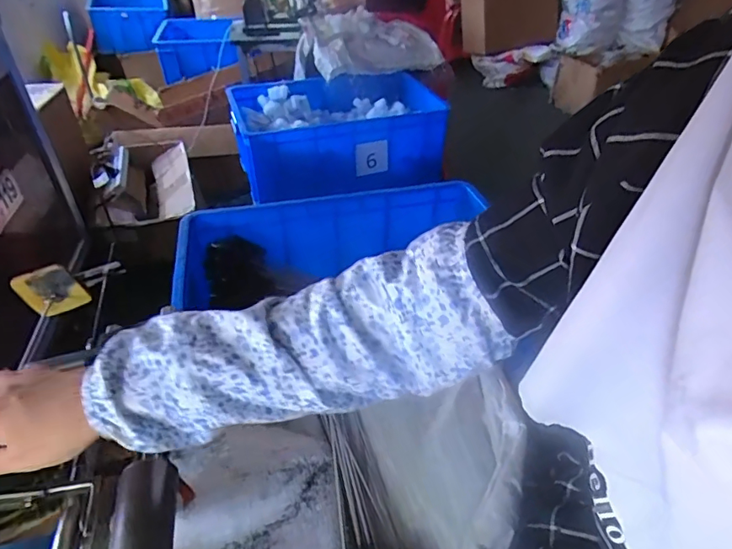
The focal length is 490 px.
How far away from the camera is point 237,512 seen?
422 millimetres

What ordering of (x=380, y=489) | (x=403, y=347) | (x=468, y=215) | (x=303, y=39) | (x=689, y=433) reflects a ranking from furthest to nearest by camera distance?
(x=303, y=39), (x=468, y=215), (x=380, y=489), (x=403, y=347), (x=689, y=433)

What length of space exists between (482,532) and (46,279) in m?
0.478

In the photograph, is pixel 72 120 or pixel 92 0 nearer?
pixel 72 120

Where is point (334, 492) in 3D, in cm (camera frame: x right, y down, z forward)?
(-2.8, 19.9, 45.1)

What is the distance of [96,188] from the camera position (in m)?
1.425

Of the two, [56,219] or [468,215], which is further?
[56,219]

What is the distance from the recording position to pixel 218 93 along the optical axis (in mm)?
1804

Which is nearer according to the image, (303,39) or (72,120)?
(72,120)

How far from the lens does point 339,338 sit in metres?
0.342

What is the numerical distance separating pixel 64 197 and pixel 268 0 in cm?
105.5

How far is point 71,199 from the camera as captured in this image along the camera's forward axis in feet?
4.404

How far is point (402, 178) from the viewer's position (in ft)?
5.088

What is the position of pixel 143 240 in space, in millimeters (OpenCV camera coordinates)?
(-686, -105, 1524)

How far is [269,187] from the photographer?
1.415 meters

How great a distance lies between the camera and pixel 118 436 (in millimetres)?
327

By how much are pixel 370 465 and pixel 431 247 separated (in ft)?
0.897

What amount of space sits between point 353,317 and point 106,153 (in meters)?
1.552

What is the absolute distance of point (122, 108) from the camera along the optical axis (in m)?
1.733

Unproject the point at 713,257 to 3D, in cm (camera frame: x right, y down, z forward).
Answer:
(10.1, -0.5, 14.4)

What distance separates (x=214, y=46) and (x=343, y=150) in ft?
2.835

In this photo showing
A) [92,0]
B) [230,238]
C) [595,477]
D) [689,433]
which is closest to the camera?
[689,433]

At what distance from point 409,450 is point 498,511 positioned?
0.109 m
